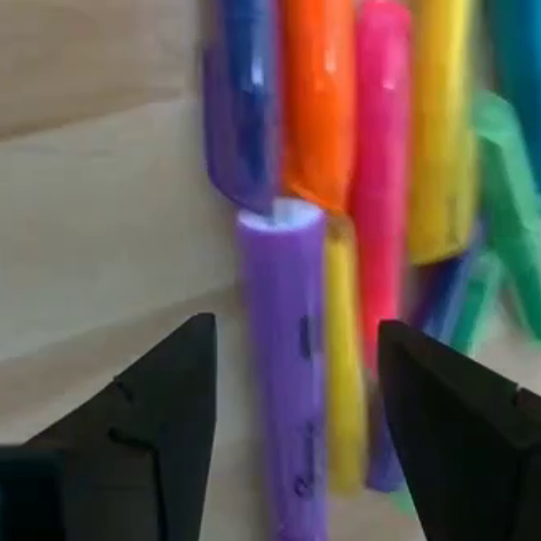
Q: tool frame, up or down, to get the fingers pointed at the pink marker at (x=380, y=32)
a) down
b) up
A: b) up
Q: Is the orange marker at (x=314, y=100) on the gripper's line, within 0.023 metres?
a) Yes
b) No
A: b) No
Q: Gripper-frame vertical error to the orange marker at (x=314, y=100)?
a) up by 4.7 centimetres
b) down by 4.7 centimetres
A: a) up by 4.7 centimetres
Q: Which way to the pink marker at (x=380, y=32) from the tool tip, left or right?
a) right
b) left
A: a) right
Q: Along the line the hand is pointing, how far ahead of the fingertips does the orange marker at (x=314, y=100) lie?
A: 1.0 centimetres
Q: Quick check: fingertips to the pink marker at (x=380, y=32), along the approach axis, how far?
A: 1.6 centimetres
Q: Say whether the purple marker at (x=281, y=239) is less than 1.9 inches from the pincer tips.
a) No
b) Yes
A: b) Yes
